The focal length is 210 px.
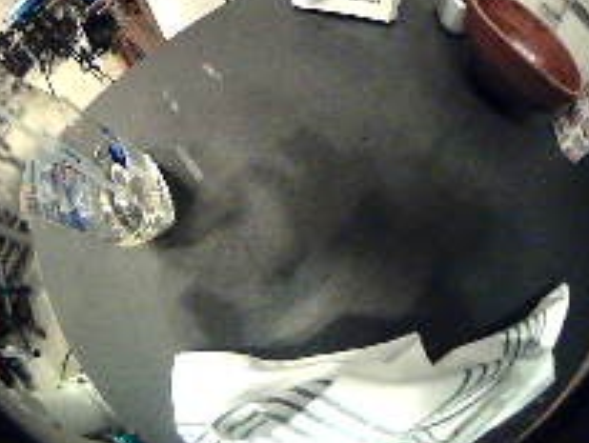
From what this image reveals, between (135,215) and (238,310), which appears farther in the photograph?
(238,310)

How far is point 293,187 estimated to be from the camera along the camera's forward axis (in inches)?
7.11

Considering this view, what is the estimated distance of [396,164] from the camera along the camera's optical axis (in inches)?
6.96

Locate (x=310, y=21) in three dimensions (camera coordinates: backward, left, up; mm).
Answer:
(-205, -28, 265)

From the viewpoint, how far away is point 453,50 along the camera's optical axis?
18.5 centimetres

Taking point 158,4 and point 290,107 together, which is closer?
point 290,107

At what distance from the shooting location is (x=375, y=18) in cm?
18.9

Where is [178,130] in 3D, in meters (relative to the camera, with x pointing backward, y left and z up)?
(-0.195, 0.126, 0.089)

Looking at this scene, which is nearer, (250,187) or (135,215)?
(135,215)

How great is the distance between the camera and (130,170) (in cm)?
12.5

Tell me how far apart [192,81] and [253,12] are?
0.161 m

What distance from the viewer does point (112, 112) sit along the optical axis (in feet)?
0.682

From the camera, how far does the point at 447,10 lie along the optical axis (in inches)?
6.16

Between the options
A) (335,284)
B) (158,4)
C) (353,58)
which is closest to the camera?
(335,284)

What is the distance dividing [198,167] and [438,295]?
0.238 metres

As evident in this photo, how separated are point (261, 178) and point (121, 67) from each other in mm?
1645

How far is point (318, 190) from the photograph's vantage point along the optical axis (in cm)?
17.9

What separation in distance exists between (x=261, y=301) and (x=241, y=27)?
13.28 inches

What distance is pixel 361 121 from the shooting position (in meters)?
0.183

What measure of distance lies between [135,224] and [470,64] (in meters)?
0.378

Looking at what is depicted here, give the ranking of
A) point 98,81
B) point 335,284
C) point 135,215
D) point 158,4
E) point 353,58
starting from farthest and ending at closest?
point 98,81 → point 158,4 → point 353,58 → point 335,284 → point 135,215

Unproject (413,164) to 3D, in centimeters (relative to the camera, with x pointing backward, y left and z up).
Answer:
(-17.6, -10.7, 4.3)

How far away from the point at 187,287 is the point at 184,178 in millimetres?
98
